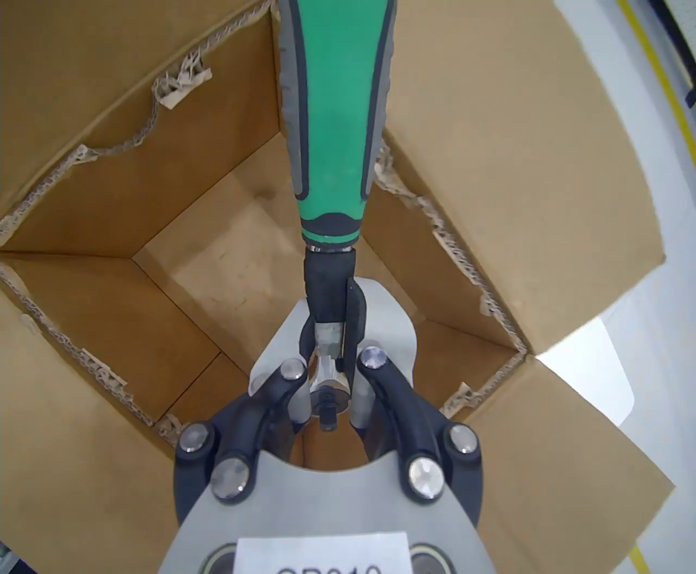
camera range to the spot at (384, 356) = 8.5 cm
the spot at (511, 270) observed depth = 19.0 cm
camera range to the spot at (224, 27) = 14.3 cm
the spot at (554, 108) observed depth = 16.2 cm
